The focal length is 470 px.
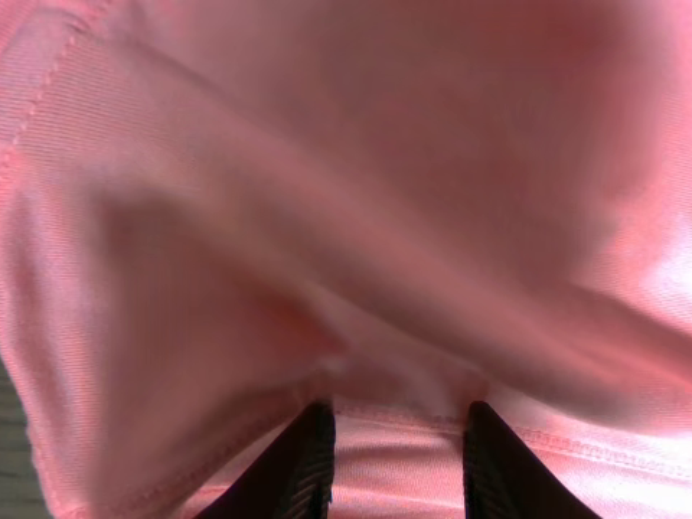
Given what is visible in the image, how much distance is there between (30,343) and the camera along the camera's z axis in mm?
95

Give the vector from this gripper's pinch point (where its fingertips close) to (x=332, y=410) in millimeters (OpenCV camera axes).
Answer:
(-11, -3, 2)

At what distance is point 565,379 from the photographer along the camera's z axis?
8.9cm

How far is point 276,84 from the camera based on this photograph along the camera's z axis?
0.282 feet

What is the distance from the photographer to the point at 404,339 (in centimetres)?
9.3

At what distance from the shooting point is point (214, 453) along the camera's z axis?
9.9 centimetres

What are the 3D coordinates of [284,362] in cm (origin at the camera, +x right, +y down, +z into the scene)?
(-1.2, 2.0, 9.4)

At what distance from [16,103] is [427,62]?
7.5 centimetres

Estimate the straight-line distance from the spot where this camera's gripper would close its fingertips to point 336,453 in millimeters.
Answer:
11

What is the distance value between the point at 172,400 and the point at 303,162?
54mm

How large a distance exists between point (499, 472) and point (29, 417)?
9.0 cm

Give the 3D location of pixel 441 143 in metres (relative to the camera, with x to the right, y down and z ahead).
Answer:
(0.018, -0.022, 0.086)

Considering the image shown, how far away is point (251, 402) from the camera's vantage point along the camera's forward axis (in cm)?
9.6

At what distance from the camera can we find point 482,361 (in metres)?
0.09

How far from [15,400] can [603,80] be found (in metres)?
0.13

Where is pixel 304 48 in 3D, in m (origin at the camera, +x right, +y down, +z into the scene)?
(-0.007, -0.038, 0.084)

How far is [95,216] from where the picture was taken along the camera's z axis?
0.09 meters

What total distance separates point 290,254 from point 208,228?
1.6 cm

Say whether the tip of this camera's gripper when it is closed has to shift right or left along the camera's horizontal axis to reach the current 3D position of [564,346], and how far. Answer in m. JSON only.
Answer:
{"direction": "right", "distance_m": 0.036}

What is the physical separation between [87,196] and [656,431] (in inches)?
4.87

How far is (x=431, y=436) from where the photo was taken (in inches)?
3.73
